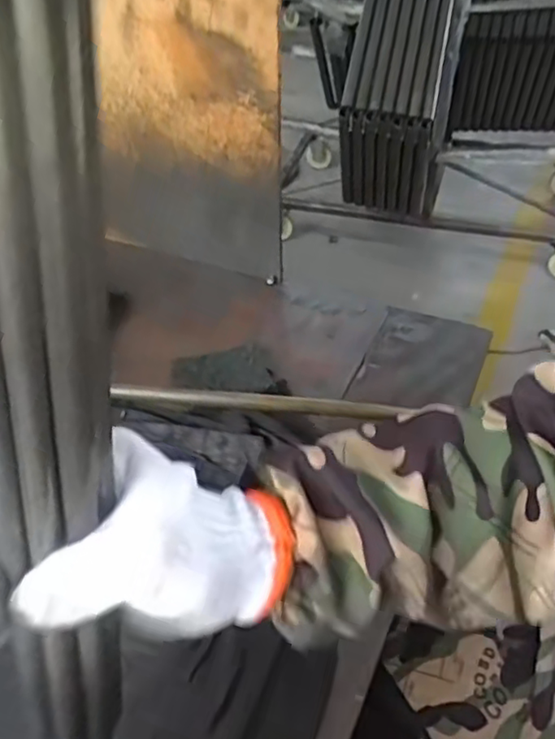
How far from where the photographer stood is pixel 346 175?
5.026 ft

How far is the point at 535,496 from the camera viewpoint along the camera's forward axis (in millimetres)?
335

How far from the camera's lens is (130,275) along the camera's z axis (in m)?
0.715

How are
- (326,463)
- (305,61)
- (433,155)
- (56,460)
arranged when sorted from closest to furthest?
(56,460) < (326,463) < (433,155) < (305,61)

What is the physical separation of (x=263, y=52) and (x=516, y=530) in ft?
1.420

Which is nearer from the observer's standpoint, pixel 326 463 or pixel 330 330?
pixel 326 463

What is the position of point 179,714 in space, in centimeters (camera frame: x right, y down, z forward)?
(-6.0, 21.3, 38.6)

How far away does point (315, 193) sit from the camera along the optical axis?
73.82 inches

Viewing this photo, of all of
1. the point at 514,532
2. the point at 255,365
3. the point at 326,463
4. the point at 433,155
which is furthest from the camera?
the point at 433,155

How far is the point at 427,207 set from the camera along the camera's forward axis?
1884 mm

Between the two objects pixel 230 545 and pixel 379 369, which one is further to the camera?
pixel 379 369

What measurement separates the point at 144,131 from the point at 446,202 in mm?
1404

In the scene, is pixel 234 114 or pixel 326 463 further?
pixel 234 114

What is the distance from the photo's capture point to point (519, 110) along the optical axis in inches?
74.64

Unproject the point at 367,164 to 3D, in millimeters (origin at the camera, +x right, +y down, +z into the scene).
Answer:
(207, -473, 1492)

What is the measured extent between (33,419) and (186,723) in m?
0.258

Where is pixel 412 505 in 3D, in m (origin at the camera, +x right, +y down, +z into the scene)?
(0.064, 0.065, 0.307)

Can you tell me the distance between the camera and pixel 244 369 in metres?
0.576

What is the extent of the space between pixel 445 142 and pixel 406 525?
194.7 cm

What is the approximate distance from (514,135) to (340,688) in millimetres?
1941

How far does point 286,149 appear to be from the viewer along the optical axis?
253.3cm

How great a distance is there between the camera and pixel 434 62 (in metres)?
1.715

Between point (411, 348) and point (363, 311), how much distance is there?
2.87 inches
